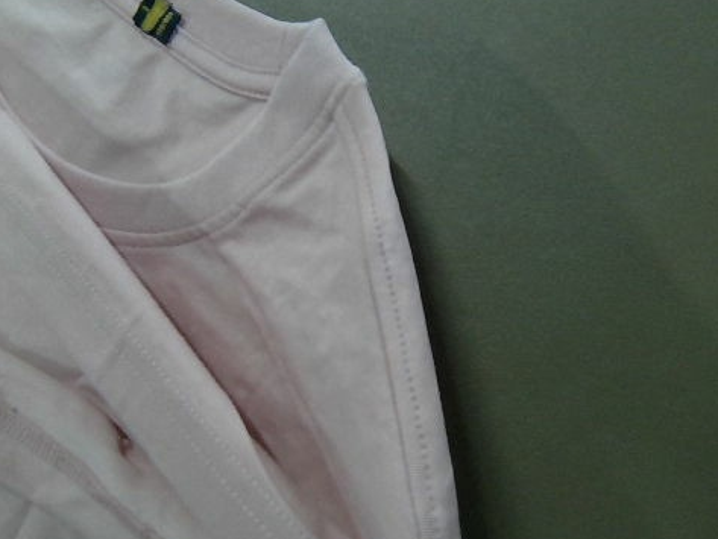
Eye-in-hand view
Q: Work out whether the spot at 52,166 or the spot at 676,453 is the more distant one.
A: the spot at 52,166
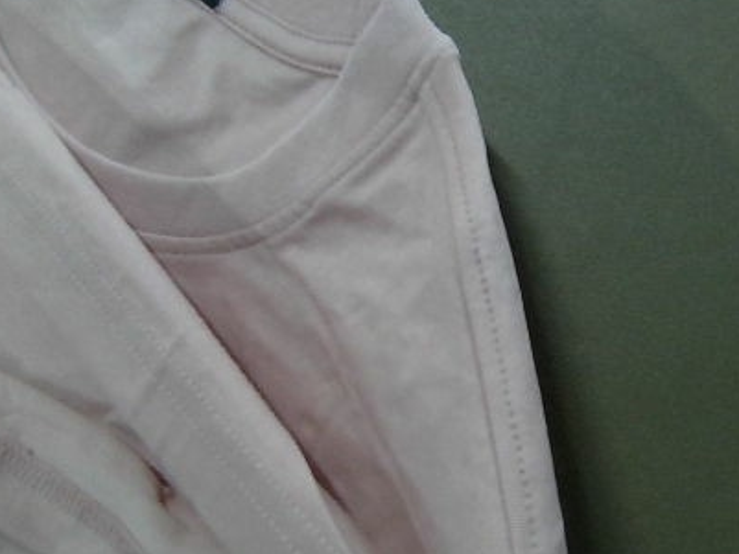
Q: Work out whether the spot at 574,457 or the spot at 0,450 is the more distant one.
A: the spot at 0,450
